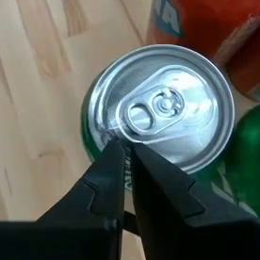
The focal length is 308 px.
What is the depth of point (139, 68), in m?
0.123
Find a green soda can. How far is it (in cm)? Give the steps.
Location: (157, 122)
Opposite edges: (91, 86), (233, 123)
Span in the image = sqrt((233 - 91)^2 + (123 - 86)^2) = 147 px
True span: about 5.6 cm
Distance from the camera = focal length * true span / span in the image = 308 * 5.6 / 147 = 11.7 cm
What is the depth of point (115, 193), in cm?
7.0
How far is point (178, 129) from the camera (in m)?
0.115
